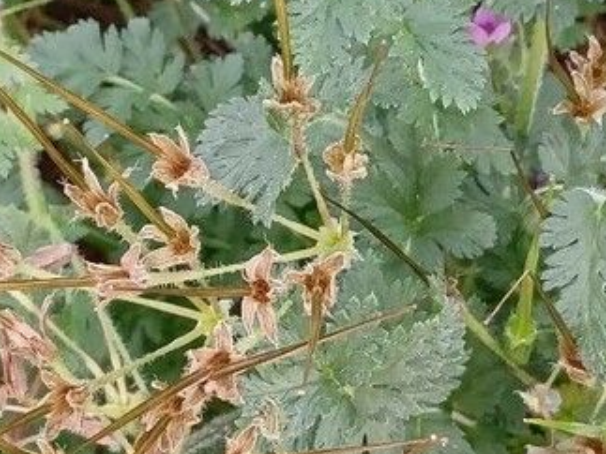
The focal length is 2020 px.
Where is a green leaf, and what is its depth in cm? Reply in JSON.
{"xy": [591, 265], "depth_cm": 29.7}
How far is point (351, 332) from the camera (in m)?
0.30
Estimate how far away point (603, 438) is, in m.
0.32
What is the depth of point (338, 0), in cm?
28.4
